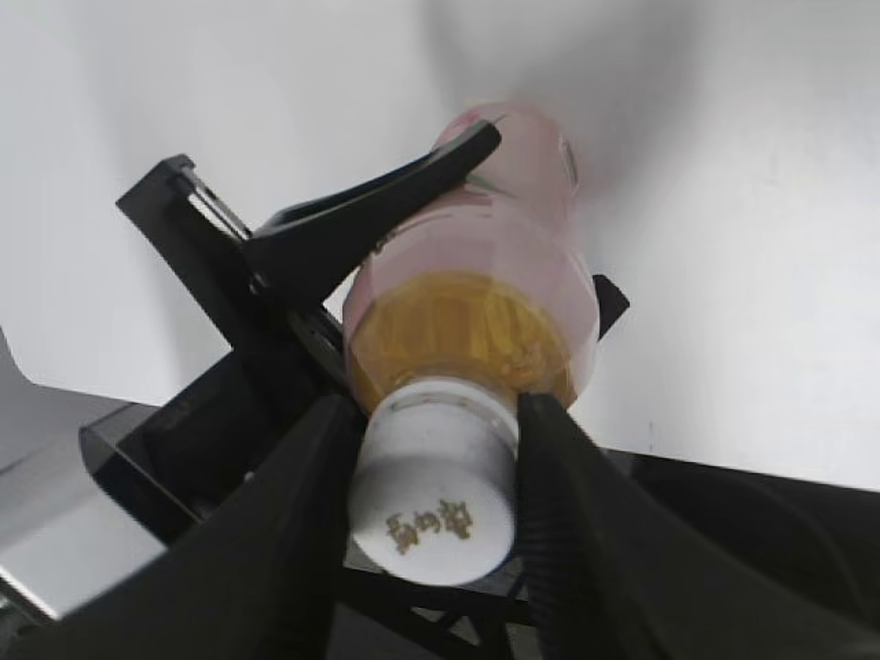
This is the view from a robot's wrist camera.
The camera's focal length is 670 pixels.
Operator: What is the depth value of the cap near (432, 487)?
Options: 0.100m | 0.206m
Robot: 0.100m
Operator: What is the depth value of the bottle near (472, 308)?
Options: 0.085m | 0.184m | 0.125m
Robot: 0.125m
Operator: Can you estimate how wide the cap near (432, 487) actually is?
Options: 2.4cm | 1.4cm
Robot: 2.4cm
